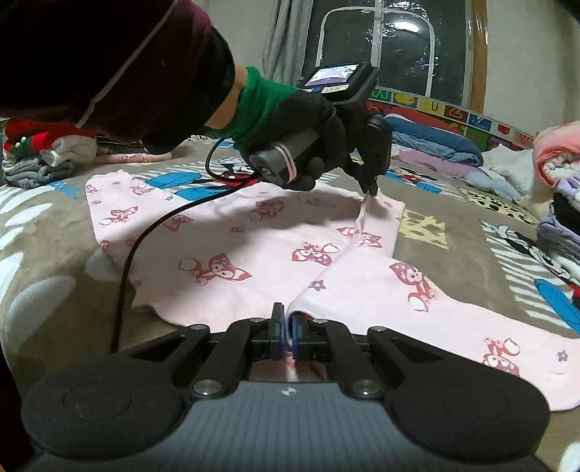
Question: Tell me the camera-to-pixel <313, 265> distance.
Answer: about 8.5 in

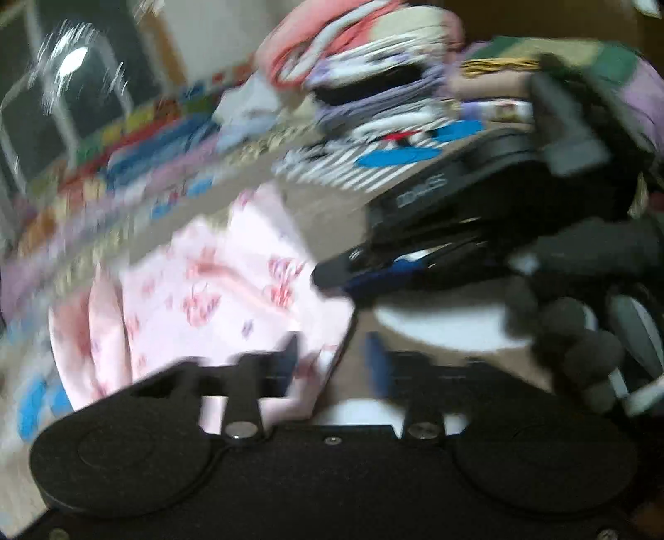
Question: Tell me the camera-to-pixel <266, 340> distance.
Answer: about 7.7 in

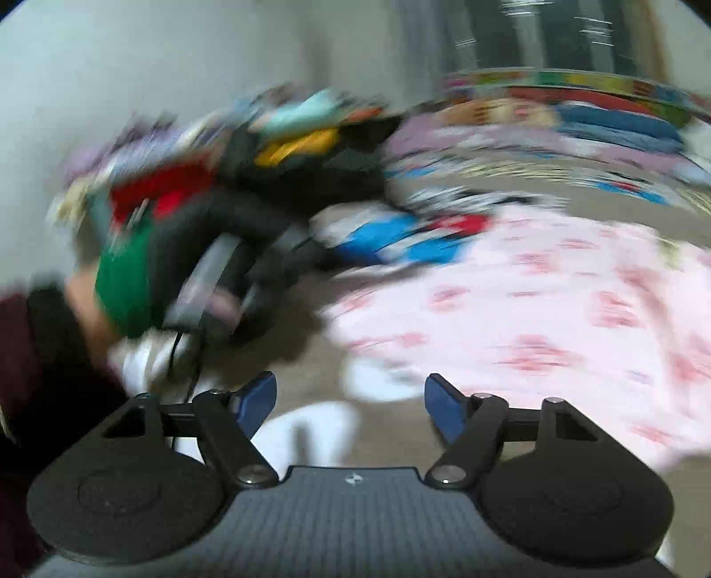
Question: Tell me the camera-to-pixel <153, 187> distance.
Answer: about 16.1 in

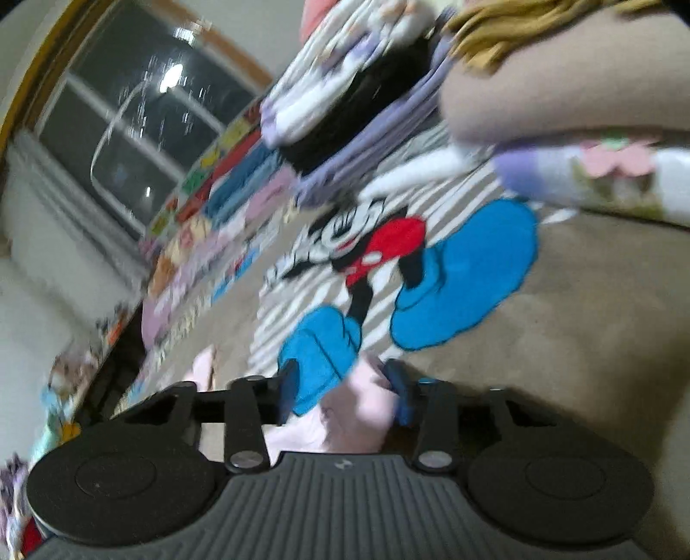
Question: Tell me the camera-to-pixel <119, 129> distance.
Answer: about 53.7 in

